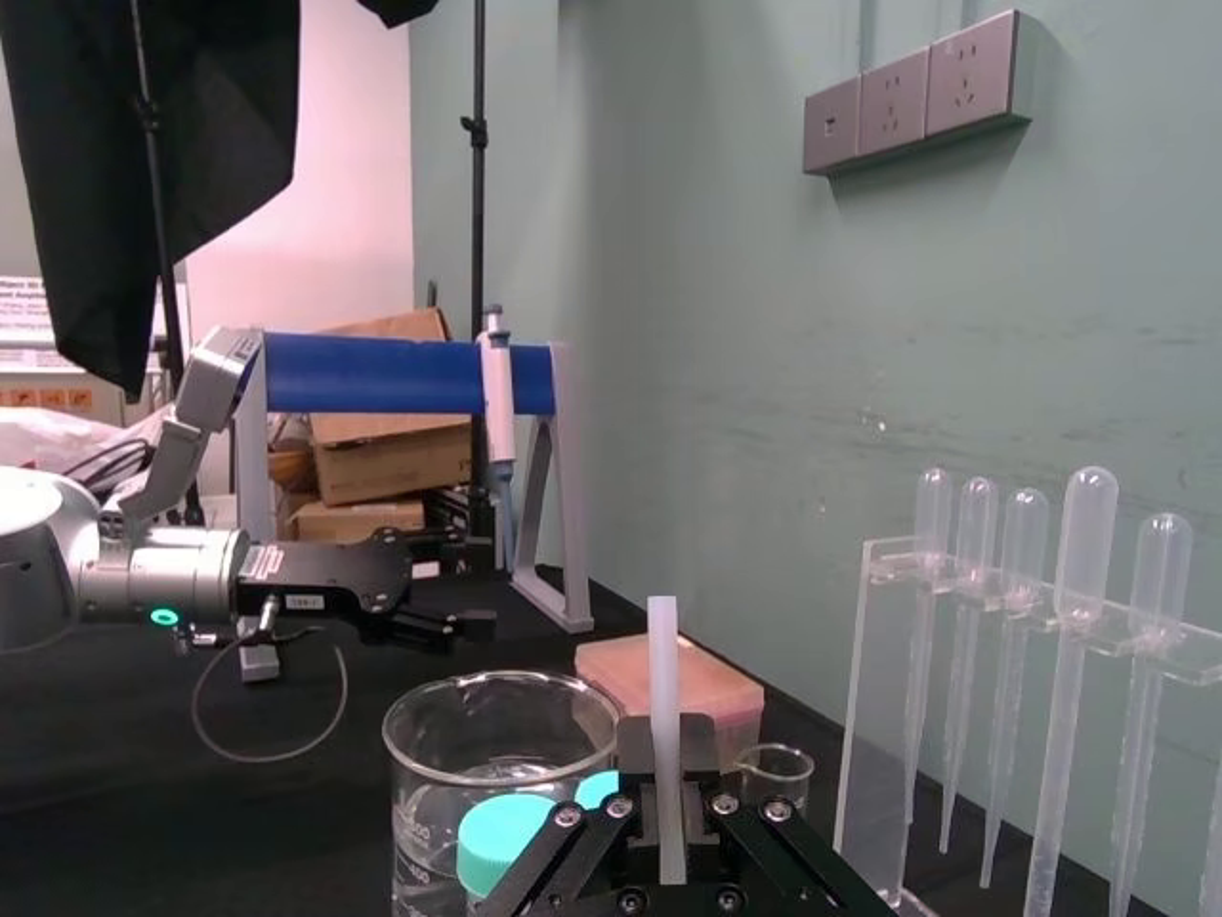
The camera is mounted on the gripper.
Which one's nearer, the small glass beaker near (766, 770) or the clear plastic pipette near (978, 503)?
the clear plastic pipette

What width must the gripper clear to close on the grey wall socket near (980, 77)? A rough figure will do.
94 mm

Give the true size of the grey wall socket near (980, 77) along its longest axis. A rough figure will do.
254 mm

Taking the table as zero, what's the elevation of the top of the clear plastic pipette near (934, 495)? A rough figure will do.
216 mm

